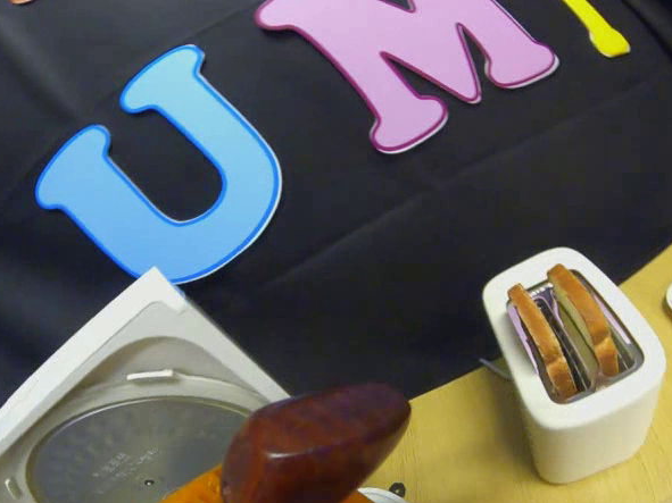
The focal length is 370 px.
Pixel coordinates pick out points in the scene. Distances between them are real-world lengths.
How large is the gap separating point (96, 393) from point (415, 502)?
37.8 cm

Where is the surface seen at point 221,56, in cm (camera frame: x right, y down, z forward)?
(-12.6, -28.8, 38.5)

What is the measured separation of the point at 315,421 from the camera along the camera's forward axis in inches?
2.52

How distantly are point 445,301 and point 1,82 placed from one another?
76.6cm

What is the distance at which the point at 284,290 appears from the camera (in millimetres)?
482

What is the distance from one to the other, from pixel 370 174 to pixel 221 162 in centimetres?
18.5

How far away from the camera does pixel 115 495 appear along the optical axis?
14.4cm

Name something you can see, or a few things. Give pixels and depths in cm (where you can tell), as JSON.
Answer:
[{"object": "lid", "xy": [122, 444], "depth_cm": 14.3}, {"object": "toaster", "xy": [582, 365]}]

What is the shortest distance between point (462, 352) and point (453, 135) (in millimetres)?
370

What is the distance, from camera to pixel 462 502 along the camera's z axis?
0.291 metres

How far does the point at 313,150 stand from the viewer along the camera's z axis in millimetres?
436

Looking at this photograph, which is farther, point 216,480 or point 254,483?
point 216,480

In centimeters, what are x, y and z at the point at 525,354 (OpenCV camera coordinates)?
(16.8, 9.1, 27.3)

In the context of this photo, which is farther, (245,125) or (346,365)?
(346,365)

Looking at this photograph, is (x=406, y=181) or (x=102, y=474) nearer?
(x=102, y=474)

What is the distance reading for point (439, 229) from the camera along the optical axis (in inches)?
18.95

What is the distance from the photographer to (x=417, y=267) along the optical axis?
19.51 inches

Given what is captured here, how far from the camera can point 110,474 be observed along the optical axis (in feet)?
0.464
